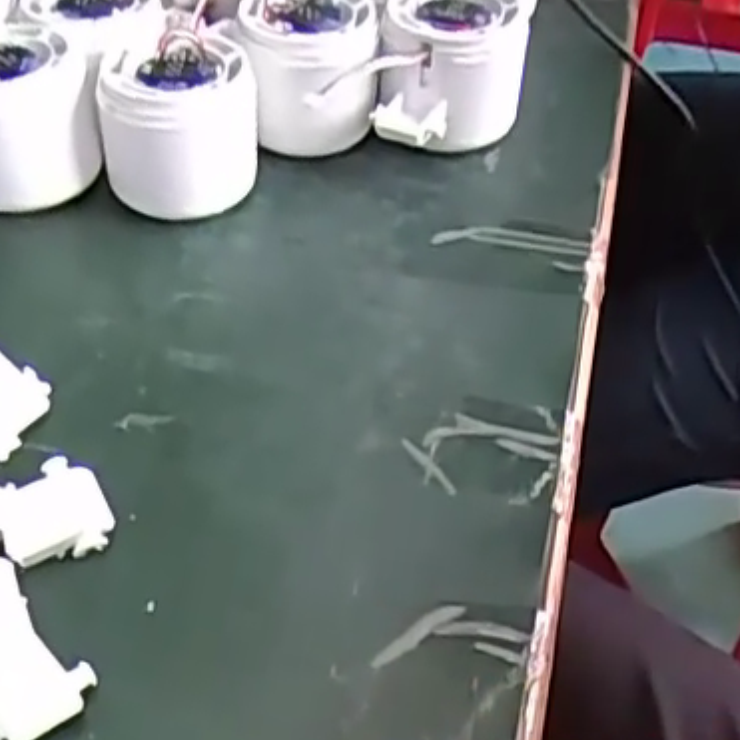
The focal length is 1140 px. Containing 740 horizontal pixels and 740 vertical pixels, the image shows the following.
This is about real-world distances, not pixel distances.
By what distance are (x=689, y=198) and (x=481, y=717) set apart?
0.559 metres

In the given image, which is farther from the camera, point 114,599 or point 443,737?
point 114,599

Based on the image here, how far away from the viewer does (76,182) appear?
431 mm

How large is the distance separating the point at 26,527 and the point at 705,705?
32.1 centimetres

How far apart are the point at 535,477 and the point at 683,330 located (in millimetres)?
394

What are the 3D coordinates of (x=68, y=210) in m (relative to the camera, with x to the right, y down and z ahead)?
(-0.116, -0.061, 0.437)

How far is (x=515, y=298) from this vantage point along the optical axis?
0.417 m

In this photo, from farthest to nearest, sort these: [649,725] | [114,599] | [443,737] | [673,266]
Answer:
1. [673,266]
2. [649,725]
3. [114,599]
4. [443,737]

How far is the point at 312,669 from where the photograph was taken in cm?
29.4

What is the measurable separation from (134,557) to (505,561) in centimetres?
10.6

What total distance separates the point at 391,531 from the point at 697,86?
78.4 centimetres

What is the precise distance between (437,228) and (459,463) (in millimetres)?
122

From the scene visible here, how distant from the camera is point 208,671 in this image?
0.949ft

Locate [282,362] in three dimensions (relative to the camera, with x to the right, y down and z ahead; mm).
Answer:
(-29, -3, 381)

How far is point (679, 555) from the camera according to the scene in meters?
1.322

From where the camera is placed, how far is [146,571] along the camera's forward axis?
1.032 ft

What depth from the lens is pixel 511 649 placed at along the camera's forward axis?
0.302 meters

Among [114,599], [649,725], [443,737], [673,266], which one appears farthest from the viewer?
[673,266]

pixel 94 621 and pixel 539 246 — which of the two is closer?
pixel 94 621

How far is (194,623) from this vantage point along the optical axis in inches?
11.95

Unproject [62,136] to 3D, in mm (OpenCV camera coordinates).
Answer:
(-113, -86, 421)

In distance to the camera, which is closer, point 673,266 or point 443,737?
point 443,737

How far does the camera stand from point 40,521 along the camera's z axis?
12.39 inches
